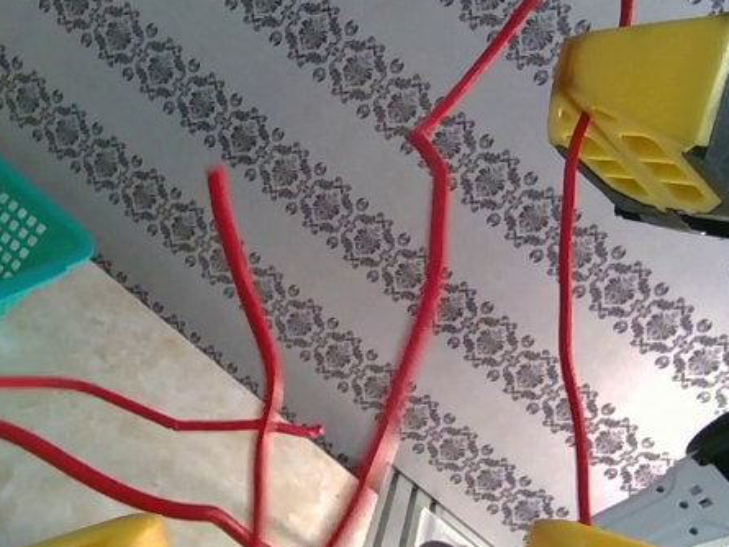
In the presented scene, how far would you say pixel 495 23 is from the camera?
641 mm

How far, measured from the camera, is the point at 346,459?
0.80 meters

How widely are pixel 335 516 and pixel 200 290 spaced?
0.31 m

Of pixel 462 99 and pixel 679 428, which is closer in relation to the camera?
pixel 462 99

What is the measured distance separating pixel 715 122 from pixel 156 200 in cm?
68.6

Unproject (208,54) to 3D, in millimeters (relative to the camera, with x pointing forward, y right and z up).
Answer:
(704, -168, 235)

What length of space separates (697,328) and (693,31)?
59.6 cm

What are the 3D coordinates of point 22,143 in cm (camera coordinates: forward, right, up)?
(77.5, -41.6, 15.8)

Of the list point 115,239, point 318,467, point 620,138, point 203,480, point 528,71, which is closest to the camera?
point 620,138

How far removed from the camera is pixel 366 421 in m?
0.78

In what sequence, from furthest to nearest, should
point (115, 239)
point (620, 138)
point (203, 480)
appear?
point (115, 239) → point (203, 480) → point (620, 138)

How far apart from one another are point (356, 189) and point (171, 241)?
23.7 cm

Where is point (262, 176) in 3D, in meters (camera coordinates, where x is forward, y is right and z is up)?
(0.728, -0.114, 0.109)

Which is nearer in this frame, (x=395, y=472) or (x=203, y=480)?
(x=203, y=480)

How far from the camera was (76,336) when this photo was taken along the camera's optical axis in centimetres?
60.8

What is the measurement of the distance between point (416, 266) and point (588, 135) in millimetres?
536

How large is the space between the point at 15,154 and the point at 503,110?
1.900ft

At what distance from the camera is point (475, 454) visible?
768 millimetres

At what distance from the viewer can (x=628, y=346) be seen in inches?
27.52

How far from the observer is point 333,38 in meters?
0.68

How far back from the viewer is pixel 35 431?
49.4 centimetres

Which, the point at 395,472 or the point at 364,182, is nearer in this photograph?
the point at 364,182

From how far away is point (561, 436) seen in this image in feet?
2.43
